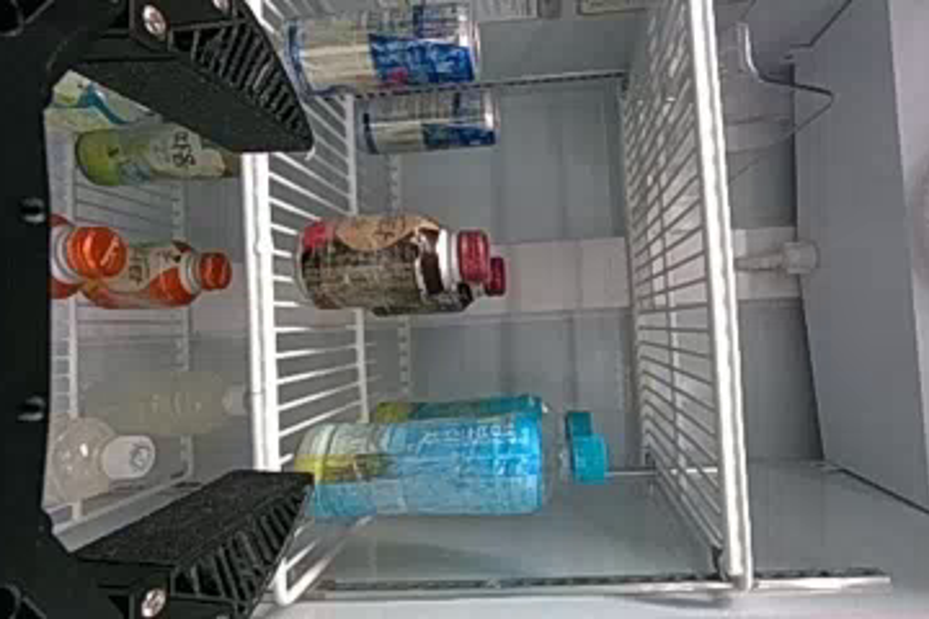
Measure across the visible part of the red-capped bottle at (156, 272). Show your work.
Physical size ≈ 6.2 cm
Edges: (153, 243), (160, 307)
Apparent size = √((160 - 153)² + (307 - 243)²) = 64 px
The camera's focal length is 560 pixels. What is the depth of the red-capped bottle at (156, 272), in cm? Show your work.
Depth = focal length × physical size / apparent size = 560 × 6.2 / 64 = 54.2 cm
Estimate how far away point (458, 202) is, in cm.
69.2
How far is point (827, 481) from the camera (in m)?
0.558
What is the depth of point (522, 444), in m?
0.359
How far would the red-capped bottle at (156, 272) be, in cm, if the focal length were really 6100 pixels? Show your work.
Depth = focal length × physical size / apparent size = 6100 × 6.2 / 64 = 590.9 cm
